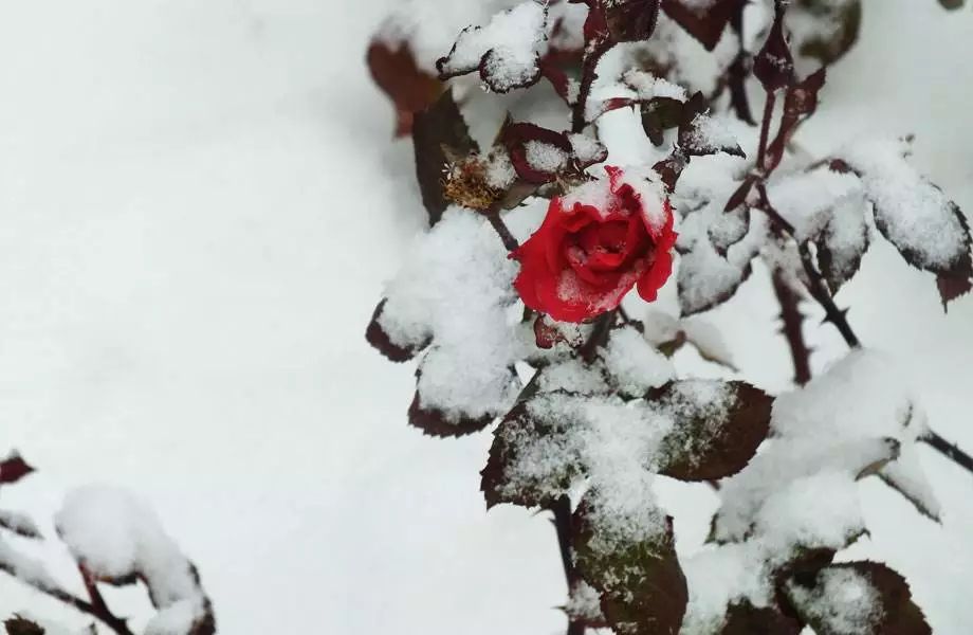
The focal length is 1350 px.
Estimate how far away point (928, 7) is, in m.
0.880
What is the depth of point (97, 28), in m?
0.891
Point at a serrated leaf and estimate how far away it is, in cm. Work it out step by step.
Position in the image: (438, 149)
Opposite edges: (429, 223), (446, 90)
Apparent size = √((446 − 429)² + (223 − 90)²) = 134 px
Actual size ≈ 5.7 cm
Distance = focal length × actual size ÷ apparent size = 1350 × 5.7 ÷ 134 = 57.4 cm
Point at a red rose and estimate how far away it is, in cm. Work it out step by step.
Position in the image: (598, 250)
Opposite edges: (521, 298), (667, 203)
Apparent size = √((667 − 521)² + (298 − 203)²) = 174 px
Actual size ≈ 6.0 cm
Distance = focal length × actual size ÷ apparent size = 1350 × 6.0 ÷ 174 = 46.6 cm
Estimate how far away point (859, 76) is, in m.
0.887
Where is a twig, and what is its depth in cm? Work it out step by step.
Position in the image: (792, 327)
Opposite edges: (778, 269), (806, 382)
Apparent size = √((806 − 778)² + (382 − 269)²) = 116 px
Actual size ≈ 6.3 cm
Distance = focal length × actual size ÷ apparent size = 1350 × 6.3 ÷ 116 = 73.3 cm
